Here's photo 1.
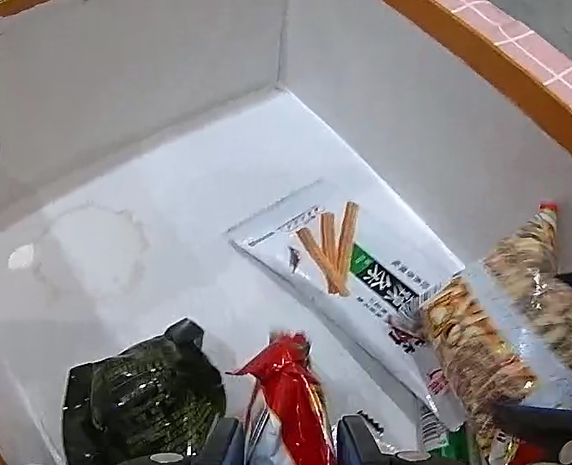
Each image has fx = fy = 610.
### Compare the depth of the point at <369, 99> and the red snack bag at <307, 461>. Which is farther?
The point at <369, 99> is further.

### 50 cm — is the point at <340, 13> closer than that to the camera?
Yep

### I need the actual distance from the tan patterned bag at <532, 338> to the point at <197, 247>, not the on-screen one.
Just about 16.4 cm.

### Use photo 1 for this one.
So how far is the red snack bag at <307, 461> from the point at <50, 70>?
About 20.9 cm, straight-line.

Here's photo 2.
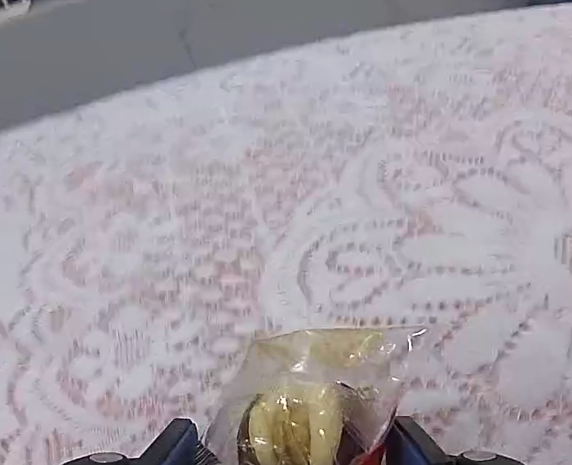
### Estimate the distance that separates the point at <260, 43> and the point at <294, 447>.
They're about 155.7 cm apart.

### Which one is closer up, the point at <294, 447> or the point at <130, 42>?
It looks like the point at <294, 447> is nearer.

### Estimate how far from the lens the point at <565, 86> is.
It's roughly 34.2 cm from the lens.

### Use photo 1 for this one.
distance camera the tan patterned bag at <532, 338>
Around 17.9 cm.

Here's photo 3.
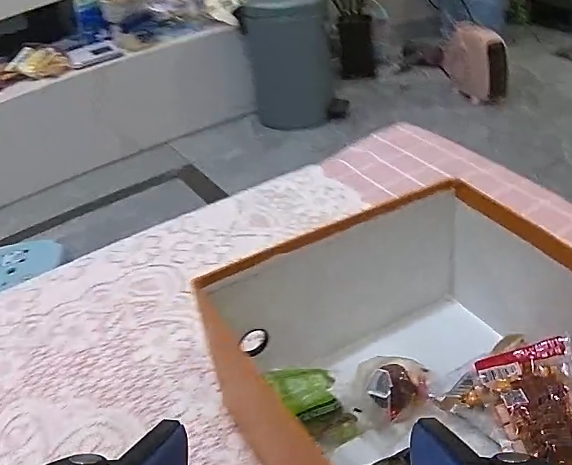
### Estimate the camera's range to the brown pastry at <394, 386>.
That's 37.9 cm.

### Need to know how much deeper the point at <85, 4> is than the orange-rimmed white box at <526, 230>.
The point at <85, 4> sits 135.3 cm further back.

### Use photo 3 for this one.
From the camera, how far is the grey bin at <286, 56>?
The camera is 169.7 cm from the grey bin at <286, 56>.

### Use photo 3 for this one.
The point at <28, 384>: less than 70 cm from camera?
Yep

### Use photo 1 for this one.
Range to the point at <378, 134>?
30.5 cm or so.

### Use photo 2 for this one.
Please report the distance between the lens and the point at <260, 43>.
The camera is 158.1 cm from the point at <260, 43>.

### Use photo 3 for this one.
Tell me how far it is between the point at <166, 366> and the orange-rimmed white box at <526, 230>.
Estimated: 28.9 cm.

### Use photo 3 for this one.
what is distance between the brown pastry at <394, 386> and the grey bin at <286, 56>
roughly 145.0 cm

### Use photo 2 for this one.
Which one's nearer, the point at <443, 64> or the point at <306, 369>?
Looks like the point at <306, 369>.

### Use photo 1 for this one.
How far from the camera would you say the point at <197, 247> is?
Depth: 28.9 cm.

